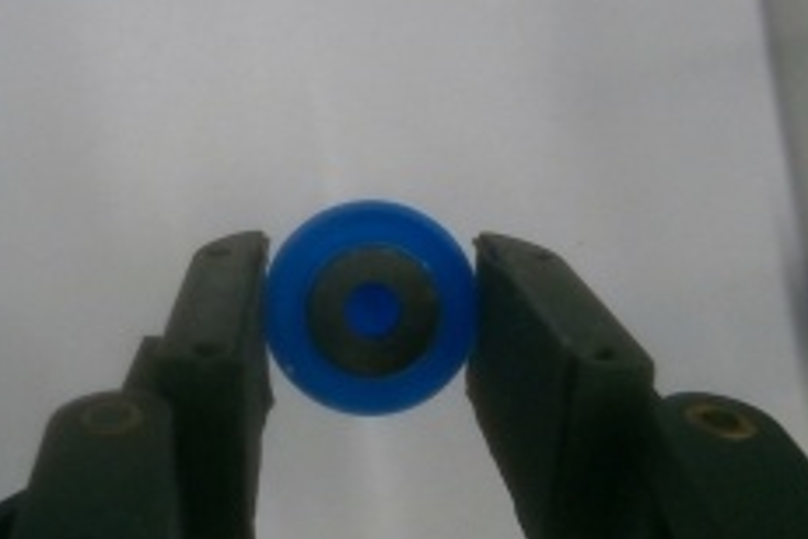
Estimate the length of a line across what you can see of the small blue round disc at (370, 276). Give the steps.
Physical size ≈ 2.5 cm
Endpoints: (370, 201), (370, 414)
Size in pixels = 414 - 201 = 213 px
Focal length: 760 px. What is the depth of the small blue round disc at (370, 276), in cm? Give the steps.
Distance = focal length * physical size / size in pixels = 760 * 2.5 / 213 = 8.9 cm
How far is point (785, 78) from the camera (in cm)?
16.0
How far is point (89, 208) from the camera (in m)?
0.147
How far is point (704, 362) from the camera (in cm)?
15.7
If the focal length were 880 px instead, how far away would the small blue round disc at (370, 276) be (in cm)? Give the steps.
Distance = focal length * physical size / size in pixels = 880 * 2.5 / 213 = 10.3 cm
